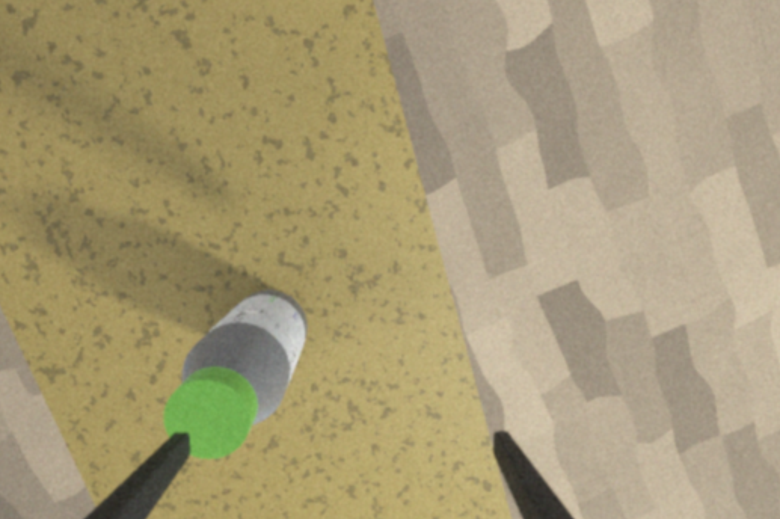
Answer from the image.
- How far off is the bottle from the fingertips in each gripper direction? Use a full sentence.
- Your fingertips get to the bottle if you move the hand 4.0 cm left, 1.3 cm up and 2.9 cm forward.
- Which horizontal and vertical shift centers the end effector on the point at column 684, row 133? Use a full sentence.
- Depth aside, aligning with the point at column 684, row 133 needs a move of 18.6 cm right and 11.2 cm up.
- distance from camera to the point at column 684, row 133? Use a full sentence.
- The point at column 684, row 133 appears at a camera distance of 28.1 cm.
